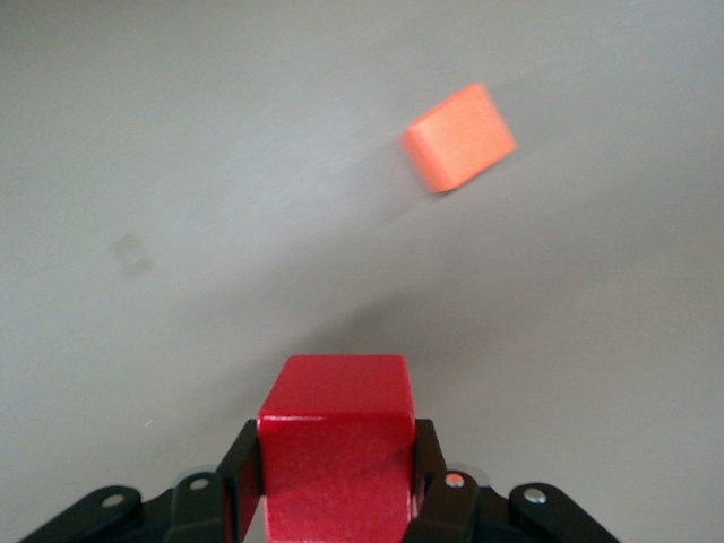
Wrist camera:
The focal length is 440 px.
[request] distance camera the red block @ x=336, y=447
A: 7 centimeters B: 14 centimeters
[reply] B
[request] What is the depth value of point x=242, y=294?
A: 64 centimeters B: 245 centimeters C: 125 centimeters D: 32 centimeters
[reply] D
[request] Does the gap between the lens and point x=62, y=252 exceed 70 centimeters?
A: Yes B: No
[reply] B
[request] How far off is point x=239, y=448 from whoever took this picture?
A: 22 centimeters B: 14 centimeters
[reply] B
